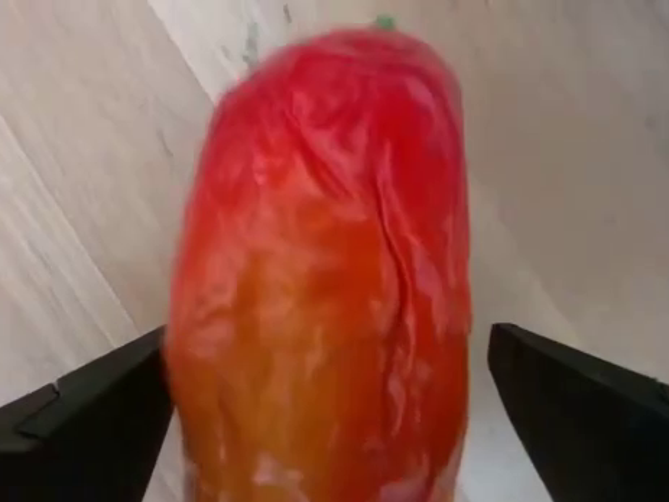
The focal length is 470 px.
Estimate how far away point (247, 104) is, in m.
0.083
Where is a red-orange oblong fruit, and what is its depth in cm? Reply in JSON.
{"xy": [320, 324], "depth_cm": 7.3}
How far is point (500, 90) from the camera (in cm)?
12.5
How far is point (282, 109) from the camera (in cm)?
7.9
